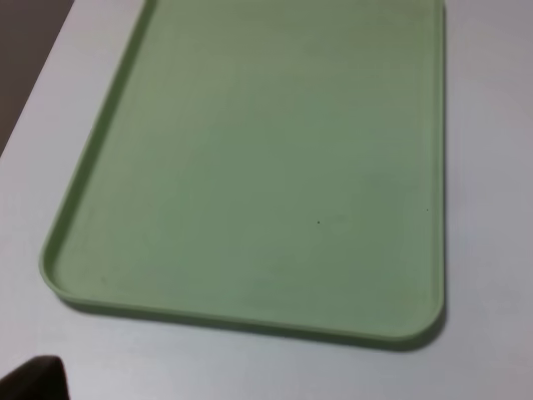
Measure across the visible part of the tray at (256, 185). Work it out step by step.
Physical size: about 27.5 cm
Edge pixels: (75, 172), (442, 172)
Size in the image = 442 - 75 = 367 px
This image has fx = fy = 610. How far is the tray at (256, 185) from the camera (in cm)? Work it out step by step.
Depth = focal length * physical size / size in the image = 610 * 27.5 / 367 = 45.7 cm
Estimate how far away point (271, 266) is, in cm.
41.7
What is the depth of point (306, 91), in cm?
51.4
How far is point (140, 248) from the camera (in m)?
0.428
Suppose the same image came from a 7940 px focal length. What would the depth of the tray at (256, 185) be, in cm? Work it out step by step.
Depth = focal length * physical size / size in the image = 7940 * 27.5 / 367 = 595.0 cm
